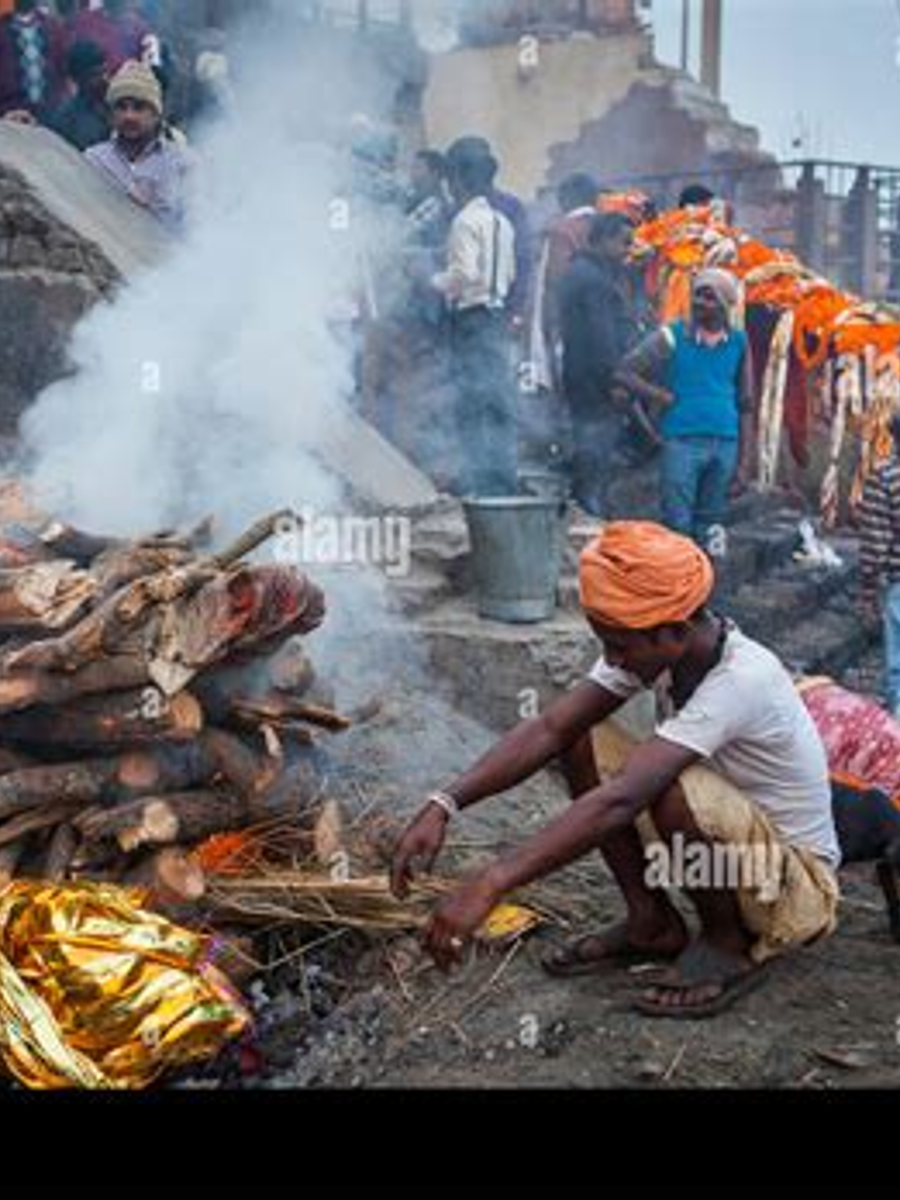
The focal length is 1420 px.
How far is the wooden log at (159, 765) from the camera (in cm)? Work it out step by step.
Opposite edges: (114, 778), (213, 760)
True size: about 33.0 cm
Apparent size = sqrt((213 - 114)^2 + (778 - 760)^2) = 101 px
Distance = focal length * true size / apparent size = 1420 * 33.0 / 101 = 464.0 cm
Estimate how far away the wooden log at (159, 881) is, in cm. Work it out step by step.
Opposite edges: (122, 878), (207, 878)
True size: about 27.1 cm
Apparent size = 207 - 122 = 85 px
Distance = focal length * true size / apparent size = 1420 * 27.1 / 85 = 452.7 cm
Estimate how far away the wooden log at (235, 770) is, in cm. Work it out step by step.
Opposite edges: (201, 735), (272, 787)
True size: about 29.6 cm
Apparent size = sqrt((272 - 201)^2 + (787 - 735)^2) = 88 px
Distance = focal length * true size / apparent size = 1420 * 29.6 / 88 = 477.6 cm
